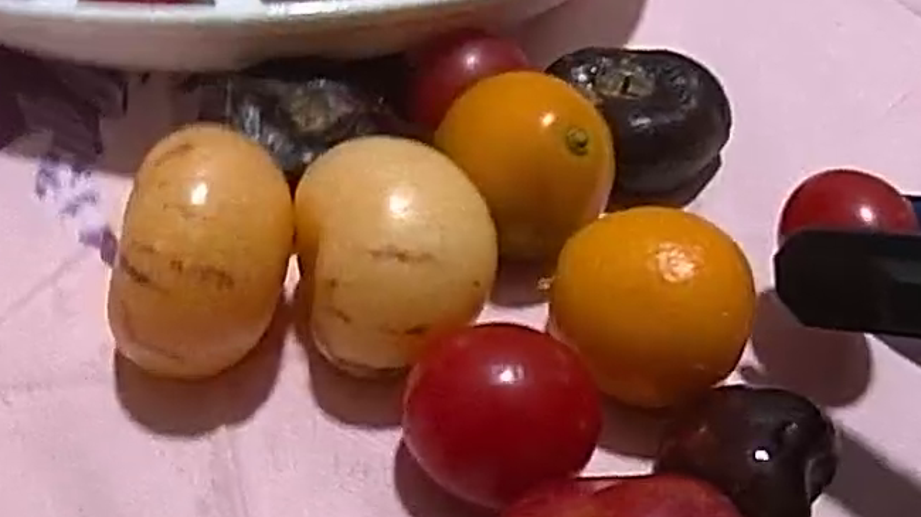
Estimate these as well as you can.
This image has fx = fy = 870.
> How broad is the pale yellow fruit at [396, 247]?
around 32 mm
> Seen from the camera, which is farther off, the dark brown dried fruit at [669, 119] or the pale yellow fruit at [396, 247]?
the dark brown dried fruit
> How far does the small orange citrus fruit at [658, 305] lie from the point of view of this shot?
around 143 mm
